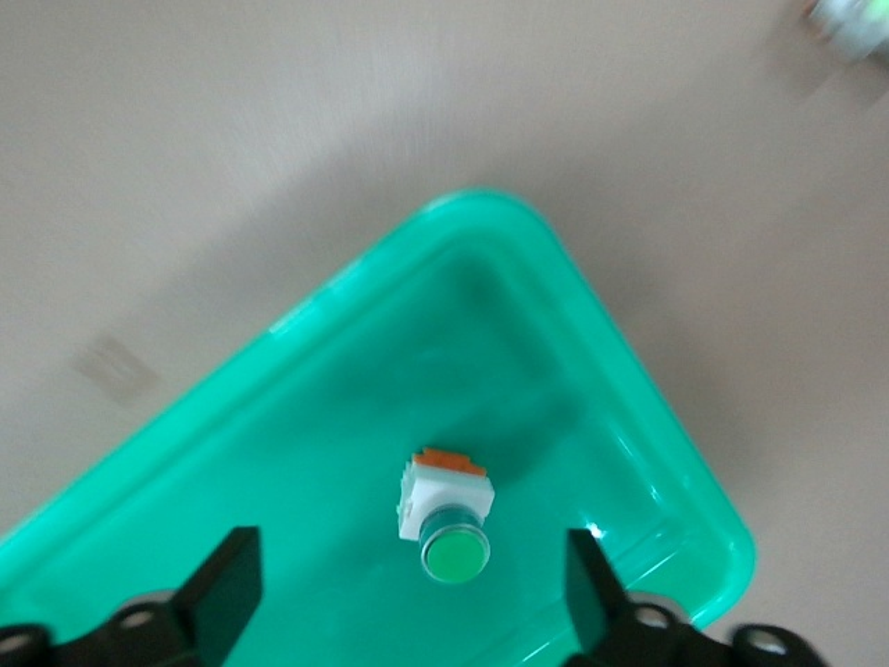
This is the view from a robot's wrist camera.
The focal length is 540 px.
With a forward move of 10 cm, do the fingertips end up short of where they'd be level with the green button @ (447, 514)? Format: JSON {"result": false}
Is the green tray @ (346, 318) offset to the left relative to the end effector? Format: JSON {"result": true}
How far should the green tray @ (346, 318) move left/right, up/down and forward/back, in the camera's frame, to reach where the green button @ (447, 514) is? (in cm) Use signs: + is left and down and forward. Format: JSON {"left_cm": -4.5, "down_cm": 8.7, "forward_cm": -0.3}
